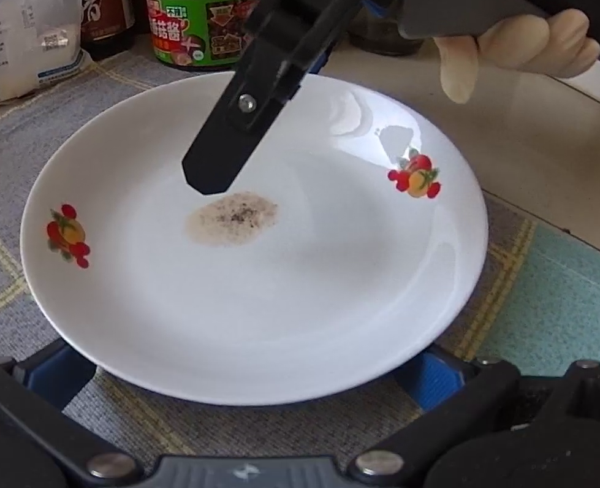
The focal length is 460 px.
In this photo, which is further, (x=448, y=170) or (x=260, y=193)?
(x=260, y=193)

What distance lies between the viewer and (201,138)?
137 millimetres

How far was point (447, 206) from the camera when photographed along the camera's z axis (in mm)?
165

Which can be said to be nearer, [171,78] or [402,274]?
[402,274]

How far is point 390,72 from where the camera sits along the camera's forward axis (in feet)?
1.029

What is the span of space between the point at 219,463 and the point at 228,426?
80 millimetres

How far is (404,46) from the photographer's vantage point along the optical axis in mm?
331

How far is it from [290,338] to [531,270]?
0.112 metres

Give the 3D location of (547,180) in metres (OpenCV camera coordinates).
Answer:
(0.143, -0.034, 0.234)

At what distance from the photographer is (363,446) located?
134 mm

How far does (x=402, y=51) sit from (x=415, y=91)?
59 mm

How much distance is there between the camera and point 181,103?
205 millimetres

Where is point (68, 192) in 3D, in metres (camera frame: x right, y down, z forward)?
(-0.091, -0.020, 0.165)

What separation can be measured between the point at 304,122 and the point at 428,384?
14.2 centimetres

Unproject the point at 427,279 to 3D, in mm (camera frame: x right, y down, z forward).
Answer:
(43, 12, 150)

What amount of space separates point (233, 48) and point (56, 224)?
197 millimetres

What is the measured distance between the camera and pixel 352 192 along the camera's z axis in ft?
0.633

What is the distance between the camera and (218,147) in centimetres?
13.8

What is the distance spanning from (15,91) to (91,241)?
0.651 ft

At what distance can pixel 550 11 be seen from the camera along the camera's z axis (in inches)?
5.84

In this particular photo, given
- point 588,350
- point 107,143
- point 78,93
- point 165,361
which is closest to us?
point 165,361

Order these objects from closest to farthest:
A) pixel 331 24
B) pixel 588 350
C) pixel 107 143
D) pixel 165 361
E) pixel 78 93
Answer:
pixel 331 24
pixel 165 361
pixel 588 350
pixel 107 143
pixel 78 93

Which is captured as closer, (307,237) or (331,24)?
(331,24)
